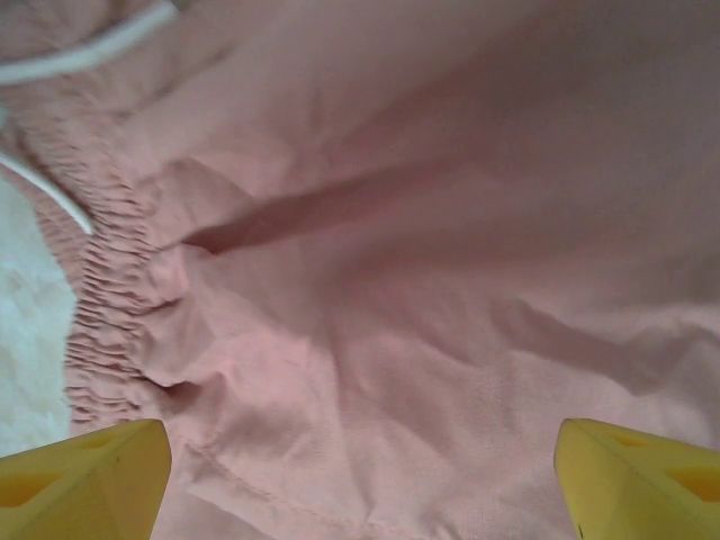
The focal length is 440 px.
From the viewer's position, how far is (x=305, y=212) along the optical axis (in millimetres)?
142

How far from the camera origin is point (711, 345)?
115 millimetres

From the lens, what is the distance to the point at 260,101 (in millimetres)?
135

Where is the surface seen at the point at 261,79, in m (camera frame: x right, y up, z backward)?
(-0.030, 0.059, -0.133)

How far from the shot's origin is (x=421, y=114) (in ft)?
0.431

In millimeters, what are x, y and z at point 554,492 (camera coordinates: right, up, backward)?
(55, -62, -124)

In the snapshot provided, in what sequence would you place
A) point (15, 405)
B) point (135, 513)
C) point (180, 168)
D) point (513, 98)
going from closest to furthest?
1. point (135, 513)
2. point (513, 98)
3. point (180, 168)
4. point (15, 405)

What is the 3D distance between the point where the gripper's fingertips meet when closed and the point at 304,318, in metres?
0.045

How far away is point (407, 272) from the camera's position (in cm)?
12.8

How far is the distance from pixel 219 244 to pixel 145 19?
2.78 inches

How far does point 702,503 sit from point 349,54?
0.415 feet

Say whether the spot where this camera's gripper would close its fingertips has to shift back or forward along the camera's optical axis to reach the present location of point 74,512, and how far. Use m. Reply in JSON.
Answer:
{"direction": "back", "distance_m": 0.029}

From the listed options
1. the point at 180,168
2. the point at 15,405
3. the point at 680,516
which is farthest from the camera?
the point at 15,405

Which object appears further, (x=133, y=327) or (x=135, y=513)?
(x=133, y=327)

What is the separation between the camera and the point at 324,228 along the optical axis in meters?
0.133

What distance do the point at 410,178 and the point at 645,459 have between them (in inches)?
3.59

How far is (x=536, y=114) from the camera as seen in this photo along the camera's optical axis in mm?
123

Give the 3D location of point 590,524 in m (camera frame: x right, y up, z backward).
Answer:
(0.043, -0.047, -0.082)

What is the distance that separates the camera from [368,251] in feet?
0.423

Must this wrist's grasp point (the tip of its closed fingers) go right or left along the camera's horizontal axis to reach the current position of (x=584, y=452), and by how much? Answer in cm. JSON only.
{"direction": "right", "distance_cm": 4.2}

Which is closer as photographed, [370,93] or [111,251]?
[370,93]

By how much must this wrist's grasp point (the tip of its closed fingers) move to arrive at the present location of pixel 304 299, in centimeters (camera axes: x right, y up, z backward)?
(-1.7, 2.8, -3.5)

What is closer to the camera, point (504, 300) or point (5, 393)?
point (504, 300)

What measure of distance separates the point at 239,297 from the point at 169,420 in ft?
0.220

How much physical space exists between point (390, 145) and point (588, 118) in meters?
0.055

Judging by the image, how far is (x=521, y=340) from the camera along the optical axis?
4.97 inches

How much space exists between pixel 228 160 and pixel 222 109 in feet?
0.055
